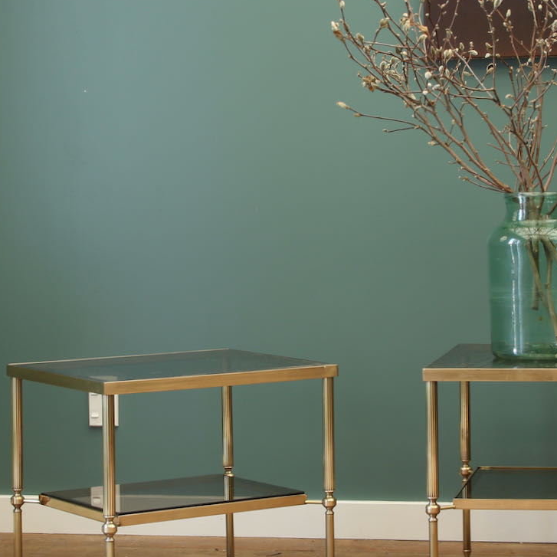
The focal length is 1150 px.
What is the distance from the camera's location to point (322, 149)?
10.1 ft

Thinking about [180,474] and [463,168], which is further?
[180,474]

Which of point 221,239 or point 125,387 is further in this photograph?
point 221,239

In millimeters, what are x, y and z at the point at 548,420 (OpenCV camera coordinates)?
(702, 369, 2963)

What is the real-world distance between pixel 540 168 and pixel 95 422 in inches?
55.0

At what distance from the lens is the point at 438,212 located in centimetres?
302

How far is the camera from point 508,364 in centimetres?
242

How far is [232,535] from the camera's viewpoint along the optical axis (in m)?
2.79

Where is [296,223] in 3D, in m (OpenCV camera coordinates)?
(0.05, -0.15, 3.09)

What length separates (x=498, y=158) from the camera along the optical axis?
297 cm

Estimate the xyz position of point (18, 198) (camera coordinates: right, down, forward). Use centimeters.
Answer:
(-72, -22, 323)

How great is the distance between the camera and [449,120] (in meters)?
2.95

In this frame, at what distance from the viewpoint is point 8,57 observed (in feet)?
10.6

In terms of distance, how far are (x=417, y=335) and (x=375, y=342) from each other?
4.5 inches

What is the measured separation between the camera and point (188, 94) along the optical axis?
3.12 m

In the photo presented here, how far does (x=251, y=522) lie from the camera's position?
312 centimetres

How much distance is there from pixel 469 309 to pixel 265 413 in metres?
0.62

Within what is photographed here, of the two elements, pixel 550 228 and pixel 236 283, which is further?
pixel 236 283

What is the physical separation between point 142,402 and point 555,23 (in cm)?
154

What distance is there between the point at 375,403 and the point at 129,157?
945 millimetres

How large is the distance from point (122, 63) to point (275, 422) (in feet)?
3.48
